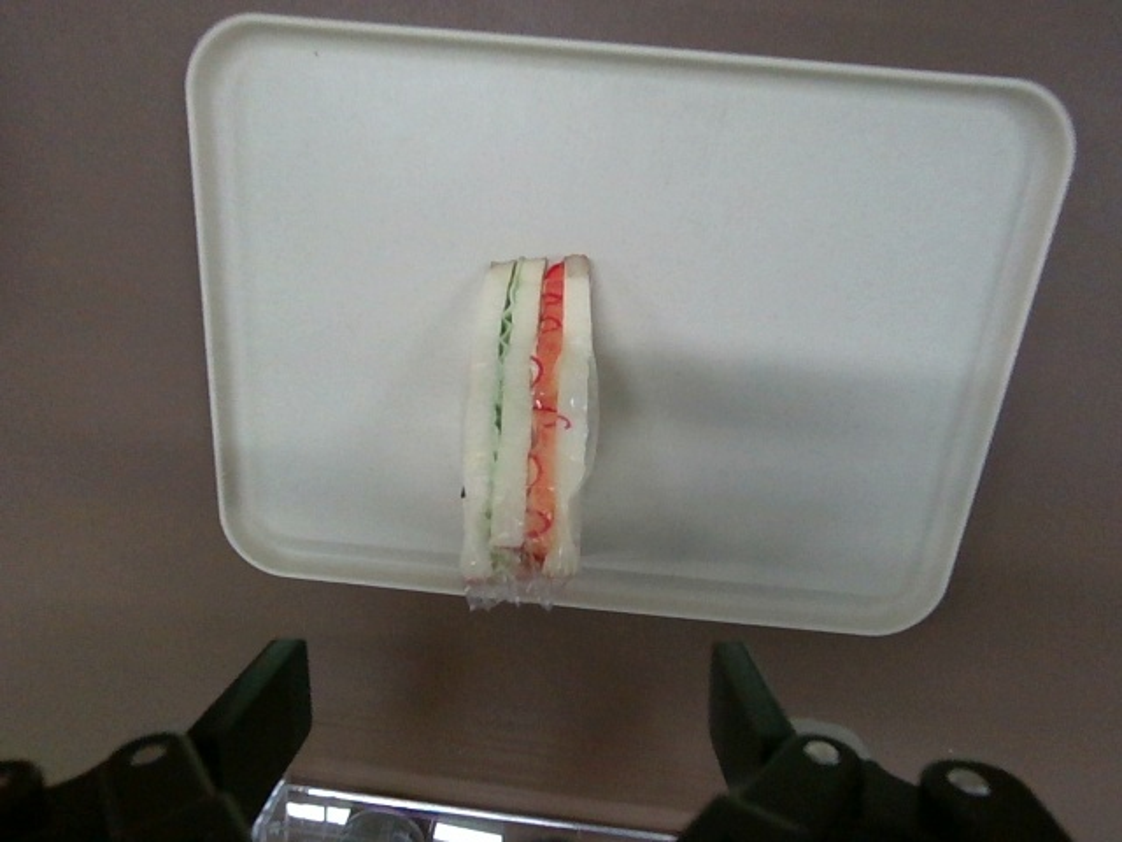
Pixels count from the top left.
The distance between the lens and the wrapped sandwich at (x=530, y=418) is 28.3 cm.
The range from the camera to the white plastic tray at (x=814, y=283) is 30.7 cm.
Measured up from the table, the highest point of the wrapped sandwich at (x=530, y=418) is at 6.2 cm.
